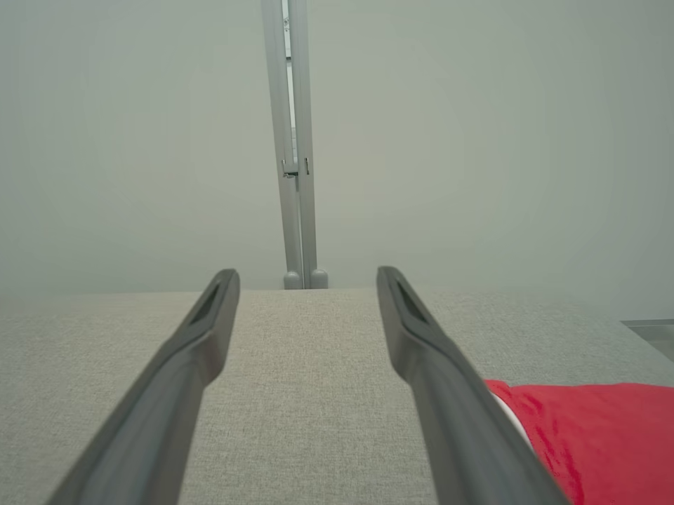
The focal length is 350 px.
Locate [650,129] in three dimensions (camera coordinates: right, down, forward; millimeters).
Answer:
(612, -242, 723)

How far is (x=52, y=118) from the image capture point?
641mm

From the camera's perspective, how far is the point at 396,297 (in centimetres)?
9.7

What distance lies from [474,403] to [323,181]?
27.44 inches

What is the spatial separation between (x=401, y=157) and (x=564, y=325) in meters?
0.430

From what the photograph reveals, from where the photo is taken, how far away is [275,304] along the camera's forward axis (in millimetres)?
462

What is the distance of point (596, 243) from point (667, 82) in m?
0.331

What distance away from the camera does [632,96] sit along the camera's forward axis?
2.283ft

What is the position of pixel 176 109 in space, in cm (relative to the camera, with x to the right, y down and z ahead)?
(-31.9, -28.8, 65.3)

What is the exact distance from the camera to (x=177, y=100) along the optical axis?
2.126ft

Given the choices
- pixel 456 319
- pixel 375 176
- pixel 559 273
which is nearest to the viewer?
pixel 456 319

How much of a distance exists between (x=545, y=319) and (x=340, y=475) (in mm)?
320

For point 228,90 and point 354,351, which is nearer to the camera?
point 354,351

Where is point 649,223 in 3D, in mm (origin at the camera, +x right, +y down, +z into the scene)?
(672, -63, 805)

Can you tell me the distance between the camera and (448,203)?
2.526 ft

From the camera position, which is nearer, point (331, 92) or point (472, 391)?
point (472, 391)

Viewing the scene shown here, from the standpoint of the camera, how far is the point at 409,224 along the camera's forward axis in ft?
2.583

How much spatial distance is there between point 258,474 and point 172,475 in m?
0.224

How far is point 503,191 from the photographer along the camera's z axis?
764mm

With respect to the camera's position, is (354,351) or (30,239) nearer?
(354,351)

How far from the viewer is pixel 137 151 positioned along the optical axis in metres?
0.681

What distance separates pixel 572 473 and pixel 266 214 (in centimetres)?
64.6

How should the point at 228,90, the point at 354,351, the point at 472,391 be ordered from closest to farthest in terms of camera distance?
the point at 472,391, the point at 354,351, the point at 228,90
